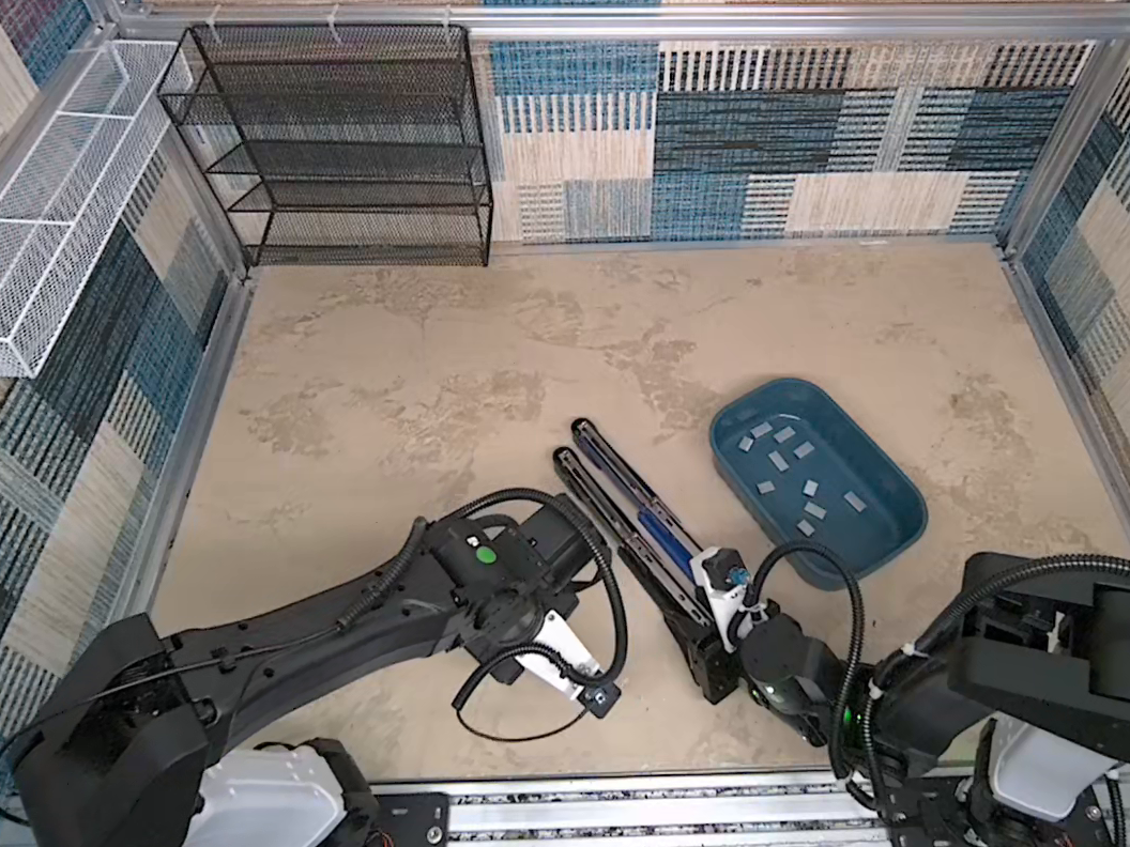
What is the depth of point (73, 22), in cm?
90.6
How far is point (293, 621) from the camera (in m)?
0.493
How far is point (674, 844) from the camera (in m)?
0.752
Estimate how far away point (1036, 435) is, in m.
1.025
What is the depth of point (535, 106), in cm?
109.3
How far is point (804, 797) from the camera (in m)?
0.789
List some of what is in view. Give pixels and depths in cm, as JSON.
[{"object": "black wire mesh shelf", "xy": [325, 144], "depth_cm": 112.3}, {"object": "teal plastic tray", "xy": [808, 467], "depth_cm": 99.3}]
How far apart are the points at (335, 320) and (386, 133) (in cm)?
27.5
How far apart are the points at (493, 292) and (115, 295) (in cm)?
47.7
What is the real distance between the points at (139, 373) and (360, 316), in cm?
28.7
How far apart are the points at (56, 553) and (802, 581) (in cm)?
79.5
